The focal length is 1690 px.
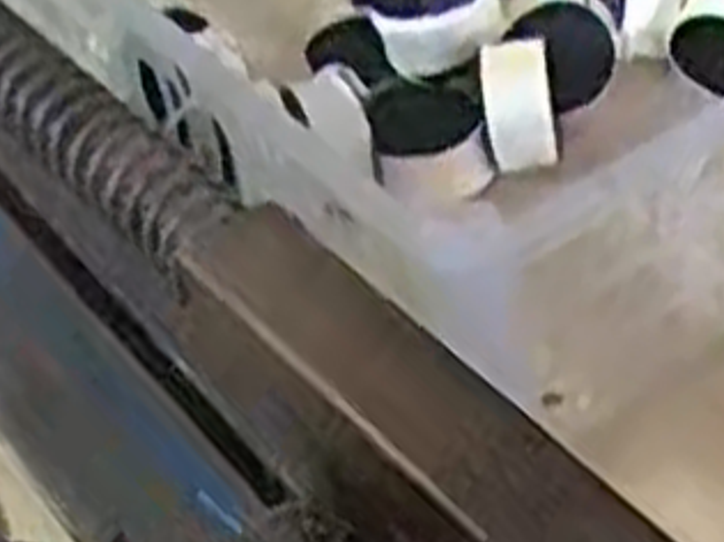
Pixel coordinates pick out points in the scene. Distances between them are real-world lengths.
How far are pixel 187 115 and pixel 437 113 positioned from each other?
9.7cm

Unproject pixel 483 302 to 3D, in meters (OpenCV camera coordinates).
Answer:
(0.036, 0.009, 0.493)

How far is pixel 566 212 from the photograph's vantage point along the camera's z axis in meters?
0.499

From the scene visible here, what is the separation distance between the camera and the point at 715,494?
53.0 centimetres

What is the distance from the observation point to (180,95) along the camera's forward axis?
2.141ft

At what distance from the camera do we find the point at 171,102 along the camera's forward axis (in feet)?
2.166

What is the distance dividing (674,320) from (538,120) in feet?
0.372

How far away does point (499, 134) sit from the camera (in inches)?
25.42

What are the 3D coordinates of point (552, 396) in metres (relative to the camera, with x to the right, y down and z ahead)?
(0.064, 0.042, 0.567)

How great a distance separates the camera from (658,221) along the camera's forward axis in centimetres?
52.9

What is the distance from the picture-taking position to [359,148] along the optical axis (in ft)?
2.150

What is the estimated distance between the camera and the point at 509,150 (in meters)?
0.648

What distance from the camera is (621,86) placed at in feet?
2.303

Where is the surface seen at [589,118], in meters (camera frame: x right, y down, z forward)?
(0.095, -0.064, 0.699)

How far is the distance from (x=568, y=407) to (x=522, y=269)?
0.280 ft

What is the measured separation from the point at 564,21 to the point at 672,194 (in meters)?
0.145
